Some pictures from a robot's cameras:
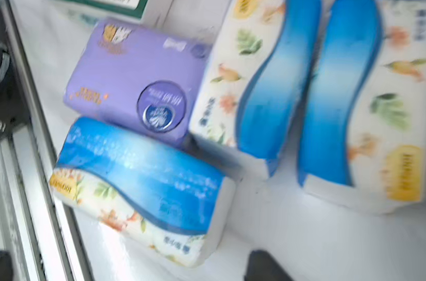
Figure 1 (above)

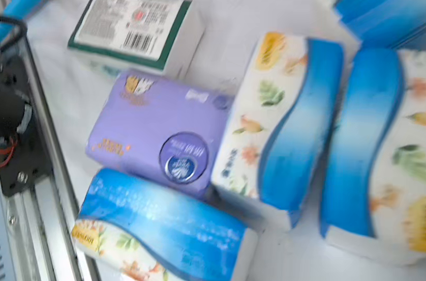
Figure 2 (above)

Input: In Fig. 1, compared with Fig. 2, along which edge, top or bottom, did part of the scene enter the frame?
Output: bottom
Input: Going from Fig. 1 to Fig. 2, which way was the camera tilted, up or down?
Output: up
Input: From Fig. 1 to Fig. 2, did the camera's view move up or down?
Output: up
